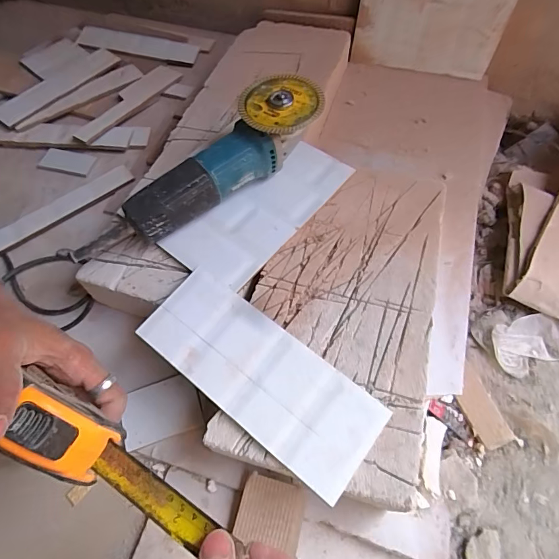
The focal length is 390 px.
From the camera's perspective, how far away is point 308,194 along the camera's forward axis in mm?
501

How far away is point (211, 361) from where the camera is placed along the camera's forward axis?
1.291ft

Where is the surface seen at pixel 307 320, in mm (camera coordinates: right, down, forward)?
(30, 44, 429)

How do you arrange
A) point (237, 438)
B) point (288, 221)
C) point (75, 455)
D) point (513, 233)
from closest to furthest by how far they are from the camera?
point (75, 455) → point (237, 438) → point (288, 221) → point (513, 233)

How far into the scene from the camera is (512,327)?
643mm

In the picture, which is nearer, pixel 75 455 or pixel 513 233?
pixel 75 455

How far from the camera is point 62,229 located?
0.578m

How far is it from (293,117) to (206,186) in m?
0.128

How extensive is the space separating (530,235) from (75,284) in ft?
2.340

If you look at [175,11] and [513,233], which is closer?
[513,233]

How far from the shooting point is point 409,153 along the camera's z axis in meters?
0.651

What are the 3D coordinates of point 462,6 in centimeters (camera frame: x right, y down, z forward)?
(30.2, -45.2, 65.1)

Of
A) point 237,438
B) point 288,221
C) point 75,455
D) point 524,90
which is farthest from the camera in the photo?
point 524,90

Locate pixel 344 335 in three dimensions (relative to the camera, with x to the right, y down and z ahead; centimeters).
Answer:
(6.8, 5.9, 42.2)

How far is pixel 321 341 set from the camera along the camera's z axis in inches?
16.51

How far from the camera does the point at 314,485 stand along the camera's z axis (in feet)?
1.140

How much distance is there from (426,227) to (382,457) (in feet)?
0.896

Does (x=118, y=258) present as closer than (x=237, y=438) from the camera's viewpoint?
No

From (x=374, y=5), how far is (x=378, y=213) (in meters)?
0.434

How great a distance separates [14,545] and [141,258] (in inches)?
12.81

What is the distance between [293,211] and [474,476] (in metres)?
0.424

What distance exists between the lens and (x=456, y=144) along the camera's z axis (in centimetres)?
65.8

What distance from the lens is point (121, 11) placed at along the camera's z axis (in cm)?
85.8
